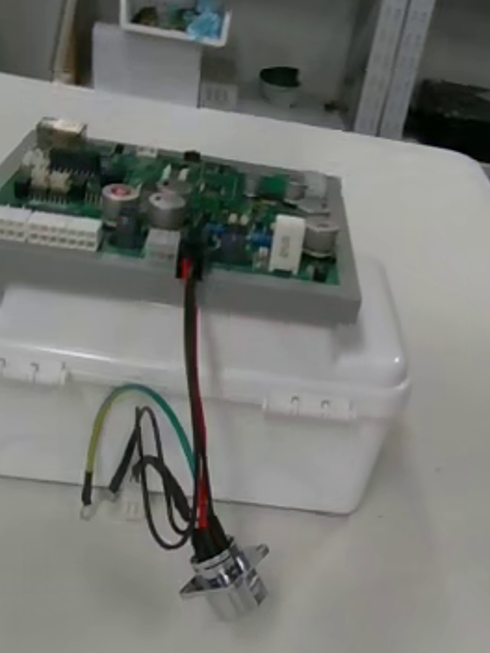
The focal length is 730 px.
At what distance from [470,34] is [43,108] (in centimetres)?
250.6

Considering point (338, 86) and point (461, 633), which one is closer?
point (461, 633)

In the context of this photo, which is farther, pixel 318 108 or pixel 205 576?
pixel 318 108

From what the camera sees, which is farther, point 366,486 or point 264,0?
point 264,0

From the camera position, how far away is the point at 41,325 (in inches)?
14.59

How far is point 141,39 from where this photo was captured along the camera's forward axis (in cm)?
276.1

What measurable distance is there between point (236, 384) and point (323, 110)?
115.88 inches

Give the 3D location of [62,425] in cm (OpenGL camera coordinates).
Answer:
(-9.9, -5.5, -40.3)

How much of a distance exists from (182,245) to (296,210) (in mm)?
94

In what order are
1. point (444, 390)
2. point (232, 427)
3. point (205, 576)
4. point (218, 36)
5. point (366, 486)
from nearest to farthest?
point (205, 576) < point (232, 427) < point (366, 486) < point (444, 390) < point (218, 36)

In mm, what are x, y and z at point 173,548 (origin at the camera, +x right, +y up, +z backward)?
(-40, -123, -395)

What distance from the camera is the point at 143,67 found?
2.815 metres

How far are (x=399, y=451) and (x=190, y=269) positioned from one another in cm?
23.3

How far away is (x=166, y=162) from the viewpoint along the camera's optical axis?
1.532ft

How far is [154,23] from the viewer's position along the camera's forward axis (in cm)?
278.4

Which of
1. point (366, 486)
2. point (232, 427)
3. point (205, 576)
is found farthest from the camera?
point (366, 486)

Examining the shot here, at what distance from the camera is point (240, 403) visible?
38.5 cm

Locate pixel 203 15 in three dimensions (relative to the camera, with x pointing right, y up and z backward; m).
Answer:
(-0.136, 1.062, -2.691)

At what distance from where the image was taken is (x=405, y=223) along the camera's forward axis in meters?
0.870

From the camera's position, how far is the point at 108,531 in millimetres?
404

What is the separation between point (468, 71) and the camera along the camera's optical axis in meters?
3.121

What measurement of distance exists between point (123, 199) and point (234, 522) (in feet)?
0.624

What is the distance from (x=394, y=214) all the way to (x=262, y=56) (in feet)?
7.879
